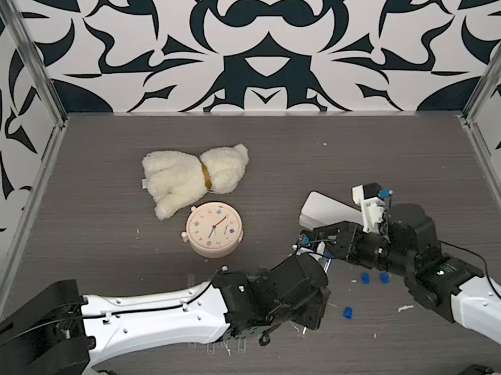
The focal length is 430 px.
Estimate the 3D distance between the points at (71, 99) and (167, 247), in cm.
54.6
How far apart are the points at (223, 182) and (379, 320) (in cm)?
43.2
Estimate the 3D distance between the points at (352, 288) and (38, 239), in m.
0.72
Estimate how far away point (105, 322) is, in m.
0.45
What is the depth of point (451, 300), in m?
0.59
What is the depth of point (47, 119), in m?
1.24
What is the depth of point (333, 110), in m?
1.27
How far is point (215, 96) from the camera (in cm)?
122.7
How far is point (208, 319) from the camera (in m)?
0.53
